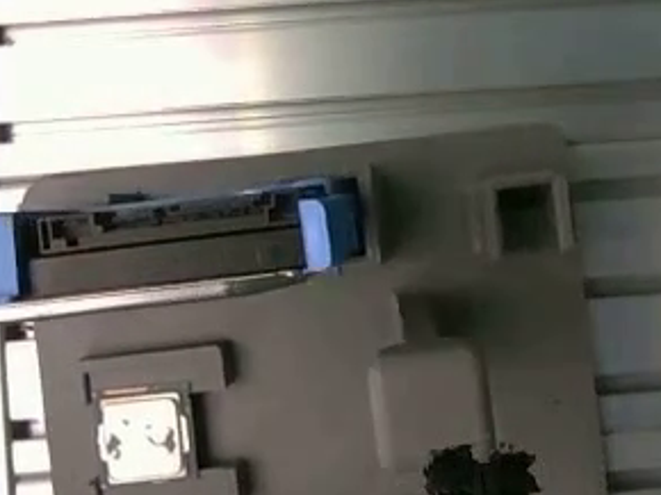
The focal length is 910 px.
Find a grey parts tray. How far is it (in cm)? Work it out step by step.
Pixel: (272, 420)
Edge pixels: (47, 409), (590, 345)
Size in the image = √((590 - 47)² + (409 - 345)²) = 547 px
Real size ≈ 21.6 cm
Distance = focal length × real size / size in the image = 910 × 21.6 / 547 = 35.9 cm
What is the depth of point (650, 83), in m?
0.369
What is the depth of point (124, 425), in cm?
34.0
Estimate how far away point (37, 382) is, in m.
0.358
